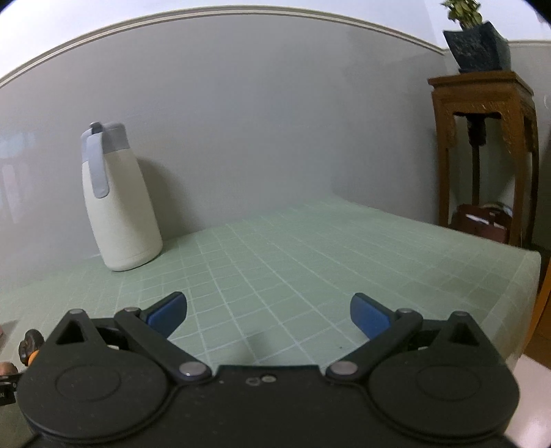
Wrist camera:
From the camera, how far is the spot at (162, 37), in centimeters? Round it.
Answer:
43 centimeters
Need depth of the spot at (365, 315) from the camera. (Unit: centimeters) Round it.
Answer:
11 centimeters
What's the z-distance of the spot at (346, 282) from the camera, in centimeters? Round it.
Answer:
27 centimeters
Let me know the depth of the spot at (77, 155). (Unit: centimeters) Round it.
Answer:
43 centimeters
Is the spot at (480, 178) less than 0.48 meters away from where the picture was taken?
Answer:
no
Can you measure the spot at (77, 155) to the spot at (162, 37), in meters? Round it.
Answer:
0.34 meters
